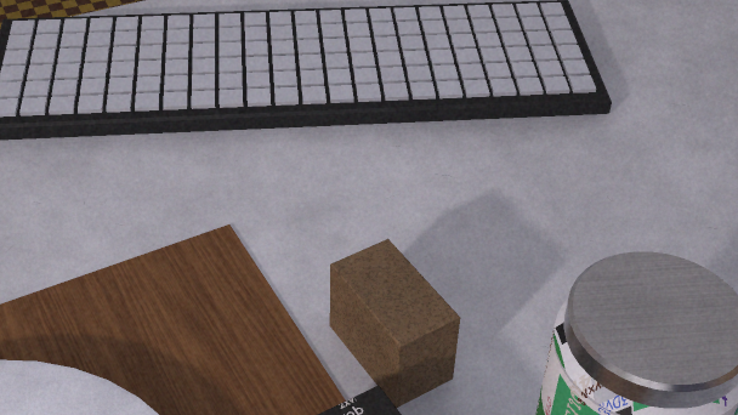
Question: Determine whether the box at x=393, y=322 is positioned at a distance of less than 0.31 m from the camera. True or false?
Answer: False

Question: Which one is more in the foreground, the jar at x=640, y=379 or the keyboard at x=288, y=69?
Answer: jar

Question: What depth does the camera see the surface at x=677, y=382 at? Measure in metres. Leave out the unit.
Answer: 0.449

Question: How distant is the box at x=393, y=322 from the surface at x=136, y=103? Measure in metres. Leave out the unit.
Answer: 0.282

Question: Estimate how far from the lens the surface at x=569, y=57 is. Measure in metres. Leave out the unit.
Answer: 0.812

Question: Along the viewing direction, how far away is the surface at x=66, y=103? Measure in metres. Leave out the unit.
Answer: 0.757

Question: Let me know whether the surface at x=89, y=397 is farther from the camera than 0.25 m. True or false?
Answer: True

